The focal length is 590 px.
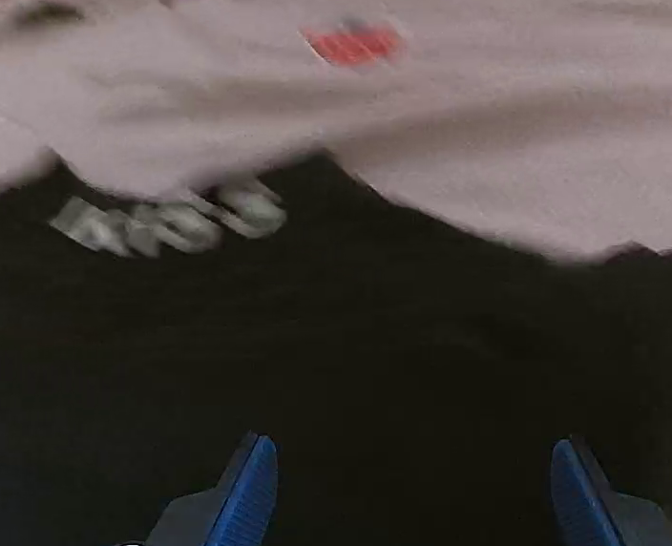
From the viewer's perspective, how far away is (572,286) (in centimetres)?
16.1

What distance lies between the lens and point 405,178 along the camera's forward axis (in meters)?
0.216

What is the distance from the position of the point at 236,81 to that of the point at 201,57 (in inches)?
1.93

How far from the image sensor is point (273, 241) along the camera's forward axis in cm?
19.7

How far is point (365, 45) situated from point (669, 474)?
242mm

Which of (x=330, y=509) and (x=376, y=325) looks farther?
(x=376, y=325)

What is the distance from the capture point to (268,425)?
15.1 cm

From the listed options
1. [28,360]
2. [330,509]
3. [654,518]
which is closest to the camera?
[654,518]

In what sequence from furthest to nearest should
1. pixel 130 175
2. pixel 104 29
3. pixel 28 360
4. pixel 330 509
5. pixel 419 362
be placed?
pixel 104 29, pixel 130 175, pixel 28 360, pixel 419 362, pixel 330 509

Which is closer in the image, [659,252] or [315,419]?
[315,419]

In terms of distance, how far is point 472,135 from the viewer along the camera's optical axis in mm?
223

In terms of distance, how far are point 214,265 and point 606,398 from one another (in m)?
0.129

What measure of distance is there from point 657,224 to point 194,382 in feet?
0.526

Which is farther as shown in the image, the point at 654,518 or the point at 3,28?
the point at 3,28

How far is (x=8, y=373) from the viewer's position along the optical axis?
179mm

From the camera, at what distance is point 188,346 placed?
6.83 inches

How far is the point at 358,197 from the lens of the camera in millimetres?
201

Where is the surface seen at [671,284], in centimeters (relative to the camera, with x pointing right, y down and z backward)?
(10.1, 0.3, -15.6)

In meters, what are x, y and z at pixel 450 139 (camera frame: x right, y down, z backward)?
(0.044, -0.053, -0.223)

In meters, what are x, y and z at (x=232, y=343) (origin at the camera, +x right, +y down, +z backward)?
(-0.031, 0.020, -0.171)

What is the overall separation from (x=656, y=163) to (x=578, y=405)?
4.80 inches

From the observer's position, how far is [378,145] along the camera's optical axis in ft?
0.742

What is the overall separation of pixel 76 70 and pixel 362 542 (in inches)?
13.96
